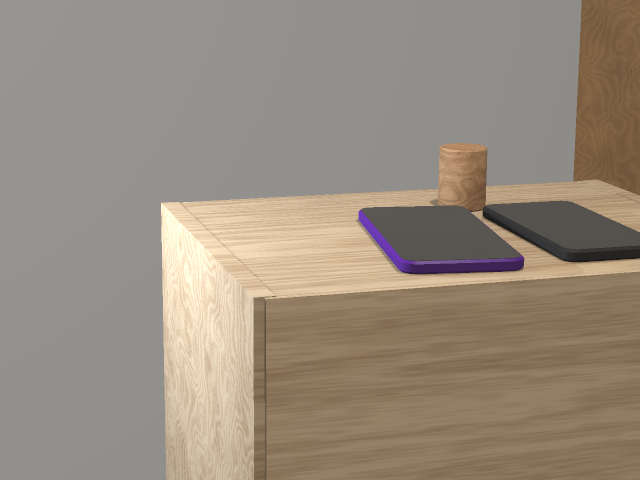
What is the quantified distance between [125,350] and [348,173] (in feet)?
2.370

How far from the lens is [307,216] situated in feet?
3.349

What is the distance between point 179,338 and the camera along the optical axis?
3.362ft

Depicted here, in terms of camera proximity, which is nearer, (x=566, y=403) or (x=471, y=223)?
(x=566, y=403)

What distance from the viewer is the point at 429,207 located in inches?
39.89

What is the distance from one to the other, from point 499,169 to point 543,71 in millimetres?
285

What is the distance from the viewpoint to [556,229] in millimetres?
947

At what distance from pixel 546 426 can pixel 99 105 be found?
2677 mm

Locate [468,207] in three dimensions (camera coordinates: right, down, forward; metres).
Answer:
(0.107, -0.023, 1.037)

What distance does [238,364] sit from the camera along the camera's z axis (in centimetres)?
85.2

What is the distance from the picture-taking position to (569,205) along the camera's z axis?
102.3cm

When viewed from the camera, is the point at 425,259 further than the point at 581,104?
No

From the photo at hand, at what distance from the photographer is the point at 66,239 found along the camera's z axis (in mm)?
3475

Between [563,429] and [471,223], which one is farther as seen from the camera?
[471,223]

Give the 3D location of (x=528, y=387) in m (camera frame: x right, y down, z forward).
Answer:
(0.125, 0.089, 0.868)

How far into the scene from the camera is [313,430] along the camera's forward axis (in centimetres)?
83.2

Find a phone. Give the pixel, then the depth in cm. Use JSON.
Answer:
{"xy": [438, 240], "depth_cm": 91.4}

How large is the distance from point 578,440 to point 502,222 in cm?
17.1
